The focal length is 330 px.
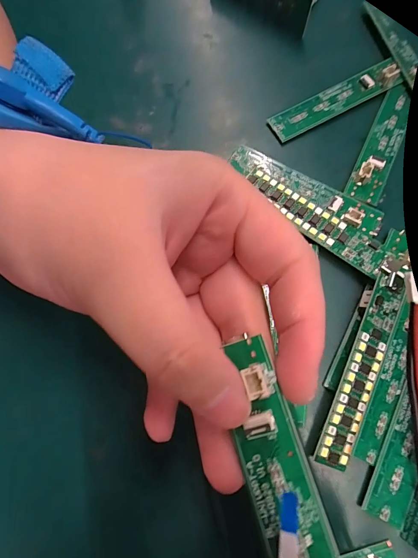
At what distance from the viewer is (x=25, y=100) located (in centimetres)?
10.5

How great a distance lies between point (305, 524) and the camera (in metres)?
0.084

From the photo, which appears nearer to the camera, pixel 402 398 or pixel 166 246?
pixel 166 246

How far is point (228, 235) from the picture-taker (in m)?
0.098

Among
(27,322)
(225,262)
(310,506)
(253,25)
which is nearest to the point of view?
(310,506)

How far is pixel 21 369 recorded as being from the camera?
14.4 centimetres

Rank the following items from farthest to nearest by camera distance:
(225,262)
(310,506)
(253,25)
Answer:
1. (253,25)
2. (225,262)
3. (310,506)

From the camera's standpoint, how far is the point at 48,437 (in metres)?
0.146

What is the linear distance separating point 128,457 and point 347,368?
100mm

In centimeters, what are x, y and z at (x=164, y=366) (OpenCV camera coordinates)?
(-1.0, 2.0, 7.7)

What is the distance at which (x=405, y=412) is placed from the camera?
0.138 meters

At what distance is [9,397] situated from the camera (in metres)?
0.146

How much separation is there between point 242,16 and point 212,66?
4.1cm

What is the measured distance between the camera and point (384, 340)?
0.144m

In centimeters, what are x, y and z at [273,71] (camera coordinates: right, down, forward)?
(3.9, -12.5, 19.8)

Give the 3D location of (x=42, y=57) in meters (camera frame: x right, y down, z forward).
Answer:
(-0.055, -0.073, 0.110)

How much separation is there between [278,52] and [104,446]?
236 mm

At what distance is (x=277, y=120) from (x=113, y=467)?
0.192m

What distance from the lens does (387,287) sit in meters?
0.145

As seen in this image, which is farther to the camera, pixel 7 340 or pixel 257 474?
pixel 7 340

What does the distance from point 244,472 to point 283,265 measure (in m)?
0.059

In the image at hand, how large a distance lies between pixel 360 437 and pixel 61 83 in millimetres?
174

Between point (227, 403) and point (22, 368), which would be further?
point (22, 368)
